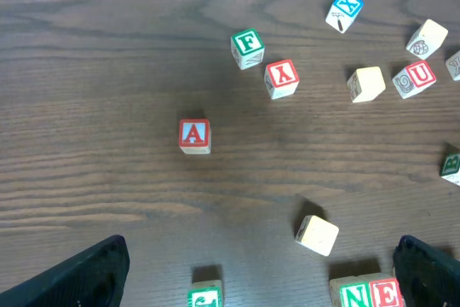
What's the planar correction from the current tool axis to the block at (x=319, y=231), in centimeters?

Go 6.0 centimeters to the right and 11.6 centimeters down.

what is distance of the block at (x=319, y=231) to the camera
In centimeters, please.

Roughly 27.3 centimeters.

